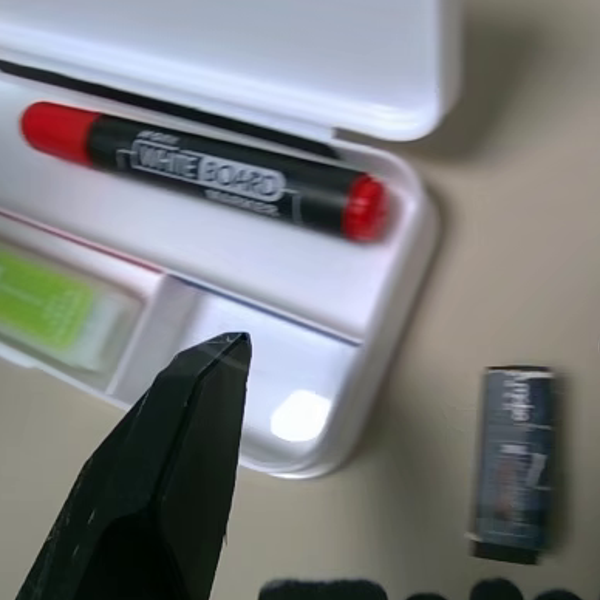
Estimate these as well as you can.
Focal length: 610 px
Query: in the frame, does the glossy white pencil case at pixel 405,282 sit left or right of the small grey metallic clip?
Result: left
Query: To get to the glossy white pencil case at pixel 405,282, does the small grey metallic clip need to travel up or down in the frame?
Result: up
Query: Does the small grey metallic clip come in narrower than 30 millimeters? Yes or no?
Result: Yes
